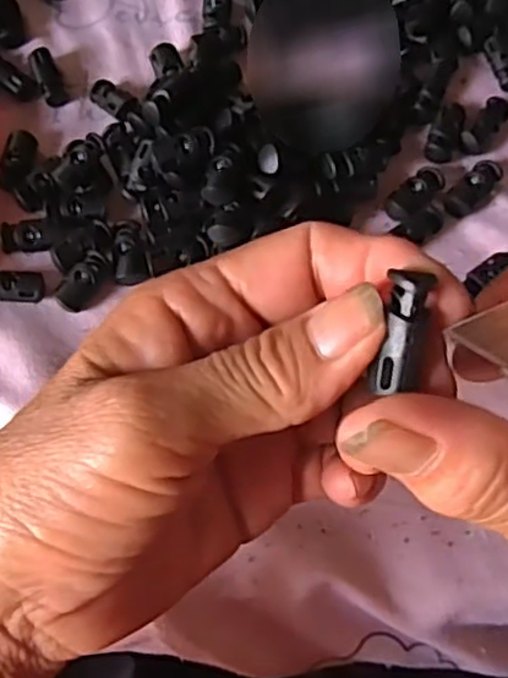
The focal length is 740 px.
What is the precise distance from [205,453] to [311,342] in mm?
34

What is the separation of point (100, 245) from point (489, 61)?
0.205 metres

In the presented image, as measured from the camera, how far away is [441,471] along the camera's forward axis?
0.519 feet

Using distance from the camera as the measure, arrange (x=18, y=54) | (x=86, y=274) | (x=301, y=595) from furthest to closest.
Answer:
(x=18, y=54) > (x=86, y=274) > (x=301, y=595)

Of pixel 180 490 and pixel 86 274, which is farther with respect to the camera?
pixel 86 274

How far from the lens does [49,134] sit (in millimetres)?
333

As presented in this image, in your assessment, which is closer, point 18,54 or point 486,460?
point 486,460

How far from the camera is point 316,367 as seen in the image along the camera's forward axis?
165 mm

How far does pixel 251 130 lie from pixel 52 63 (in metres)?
0.107

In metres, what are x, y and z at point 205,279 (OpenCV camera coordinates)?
(-0.013, -0.015, 0.186)

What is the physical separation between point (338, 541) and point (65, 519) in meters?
0.149

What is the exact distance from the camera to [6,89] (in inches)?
13.13

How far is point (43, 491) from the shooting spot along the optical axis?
15.4 centimetres

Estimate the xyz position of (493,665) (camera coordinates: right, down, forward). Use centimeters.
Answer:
(8.6, 12.1, 29.4)

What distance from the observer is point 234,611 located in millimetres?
270

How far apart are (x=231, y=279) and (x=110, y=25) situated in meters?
0.232

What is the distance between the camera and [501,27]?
371mm

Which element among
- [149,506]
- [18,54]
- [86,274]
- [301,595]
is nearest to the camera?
[149,506]

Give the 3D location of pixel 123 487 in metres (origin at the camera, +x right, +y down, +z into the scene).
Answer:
(-0.028, 0.031, 0.153)

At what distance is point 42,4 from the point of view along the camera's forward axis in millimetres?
356

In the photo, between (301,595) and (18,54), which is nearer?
(301,595)

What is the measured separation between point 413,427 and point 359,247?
0.049m

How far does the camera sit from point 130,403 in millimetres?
153
